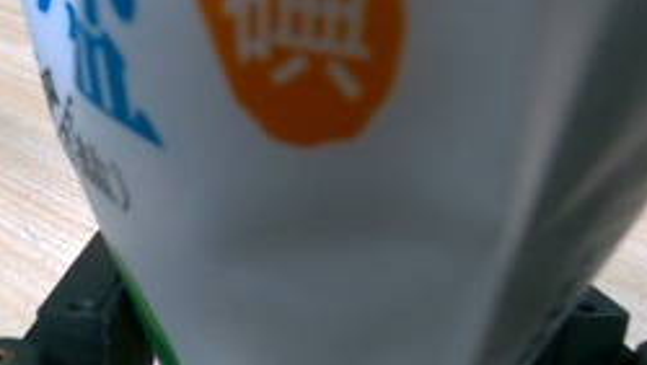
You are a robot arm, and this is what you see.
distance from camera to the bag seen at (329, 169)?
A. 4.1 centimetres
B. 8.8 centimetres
A
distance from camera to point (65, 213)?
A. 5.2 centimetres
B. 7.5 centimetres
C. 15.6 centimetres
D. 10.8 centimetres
C
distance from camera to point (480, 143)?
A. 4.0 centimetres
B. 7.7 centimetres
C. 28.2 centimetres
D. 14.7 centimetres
A
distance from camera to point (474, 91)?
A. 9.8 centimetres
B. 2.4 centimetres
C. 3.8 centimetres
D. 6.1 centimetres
C
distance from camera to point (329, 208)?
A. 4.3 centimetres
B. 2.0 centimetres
A
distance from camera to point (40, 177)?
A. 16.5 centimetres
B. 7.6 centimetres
A
